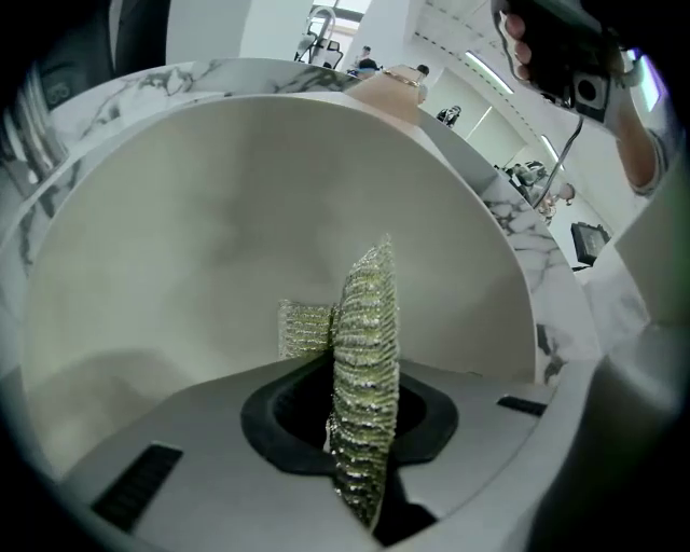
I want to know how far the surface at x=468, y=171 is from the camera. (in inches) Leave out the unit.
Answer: 5.4
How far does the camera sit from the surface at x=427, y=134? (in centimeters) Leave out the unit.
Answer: 12.0
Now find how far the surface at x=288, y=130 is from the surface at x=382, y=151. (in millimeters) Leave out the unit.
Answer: 52
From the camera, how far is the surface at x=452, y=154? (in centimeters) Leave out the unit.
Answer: 12.9
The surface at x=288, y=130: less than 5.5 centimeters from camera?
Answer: no
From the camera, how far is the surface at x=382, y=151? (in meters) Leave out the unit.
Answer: 0.076
